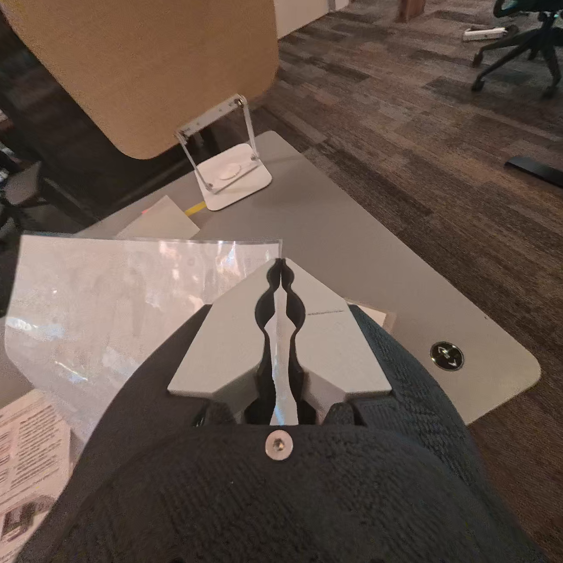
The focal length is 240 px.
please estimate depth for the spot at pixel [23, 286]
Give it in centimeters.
Around 21.6 cm

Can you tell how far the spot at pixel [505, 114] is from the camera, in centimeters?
Around 142.7 cm

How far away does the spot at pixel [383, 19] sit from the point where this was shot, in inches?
Around 103.4 in

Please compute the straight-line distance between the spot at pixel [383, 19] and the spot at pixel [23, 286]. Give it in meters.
Around 4.024 m

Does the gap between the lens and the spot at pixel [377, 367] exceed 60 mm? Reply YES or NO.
YES

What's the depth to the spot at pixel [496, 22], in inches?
Around 78.6 in

